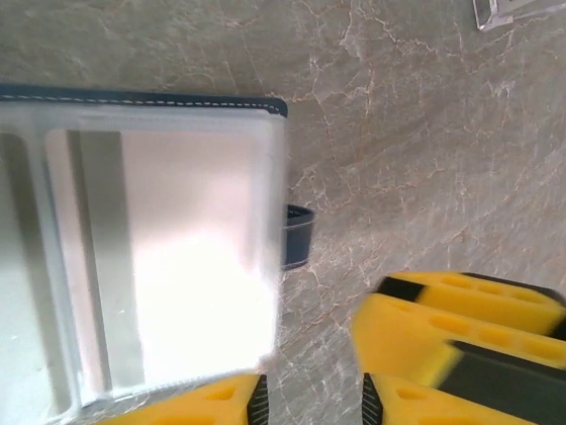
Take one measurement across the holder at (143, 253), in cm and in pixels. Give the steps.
Actual size ≈ 10.1 cm
Edges: (151, 92), (151, 391)
Apparent size = 391 − 92 = 299 px
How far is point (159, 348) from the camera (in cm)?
13.8
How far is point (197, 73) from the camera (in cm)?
12.6
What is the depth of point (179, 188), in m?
0.123
